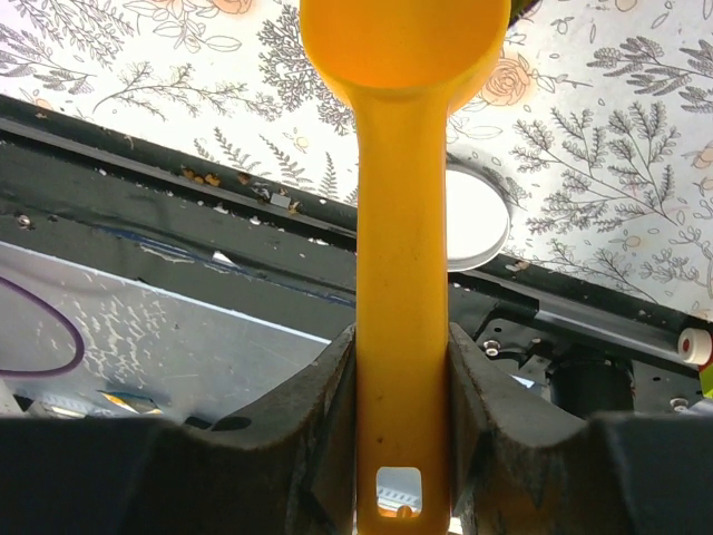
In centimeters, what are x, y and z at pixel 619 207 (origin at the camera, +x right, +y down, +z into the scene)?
(16.1, -3.7, 28.0)

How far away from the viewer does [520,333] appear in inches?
14.69

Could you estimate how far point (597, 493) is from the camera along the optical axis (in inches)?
1.29

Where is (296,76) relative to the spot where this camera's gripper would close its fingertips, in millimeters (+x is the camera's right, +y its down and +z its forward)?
(-47, -127, 126)

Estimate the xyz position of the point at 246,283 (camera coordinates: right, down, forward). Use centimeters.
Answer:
(-9.1, 1.4, 41.8)

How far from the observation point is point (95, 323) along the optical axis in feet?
1.743

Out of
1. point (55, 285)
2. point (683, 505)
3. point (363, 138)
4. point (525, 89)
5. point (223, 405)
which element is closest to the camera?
point (683, 505)

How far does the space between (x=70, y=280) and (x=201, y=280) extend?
144mm

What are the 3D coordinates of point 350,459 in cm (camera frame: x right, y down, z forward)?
(-0.1, 4.1, 10.2)

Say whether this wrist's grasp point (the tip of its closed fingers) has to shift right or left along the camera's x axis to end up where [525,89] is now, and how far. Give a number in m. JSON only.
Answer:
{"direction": "right", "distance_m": 0.074}

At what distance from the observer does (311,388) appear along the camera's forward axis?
0.302ft

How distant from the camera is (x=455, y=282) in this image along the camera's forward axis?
1.191ft

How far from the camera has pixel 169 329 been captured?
50.2cm

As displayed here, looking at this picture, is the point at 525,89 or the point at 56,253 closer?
the point at 525,89

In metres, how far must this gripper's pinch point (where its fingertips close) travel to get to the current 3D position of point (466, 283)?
0.226

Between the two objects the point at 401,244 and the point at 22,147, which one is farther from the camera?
the point at 22,147

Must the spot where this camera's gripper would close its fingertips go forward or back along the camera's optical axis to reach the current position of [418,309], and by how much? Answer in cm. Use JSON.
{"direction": "back", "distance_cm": 3.6}

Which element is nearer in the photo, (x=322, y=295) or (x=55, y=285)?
(x=322, y=295)

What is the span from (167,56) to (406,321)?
248 millimetres

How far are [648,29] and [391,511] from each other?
0.233m

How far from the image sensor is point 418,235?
115 millimetres

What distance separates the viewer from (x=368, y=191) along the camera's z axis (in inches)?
4.70

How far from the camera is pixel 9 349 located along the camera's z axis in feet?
2.065

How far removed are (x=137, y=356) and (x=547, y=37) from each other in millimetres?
522

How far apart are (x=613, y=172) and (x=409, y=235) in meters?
0.207

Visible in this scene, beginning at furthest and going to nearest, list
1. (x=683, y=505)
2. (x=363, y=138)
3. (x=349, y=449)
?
(x=363, y=138), (x=349, y=449), (x=683, y=505)

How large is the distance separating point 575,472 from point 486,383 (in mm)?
55
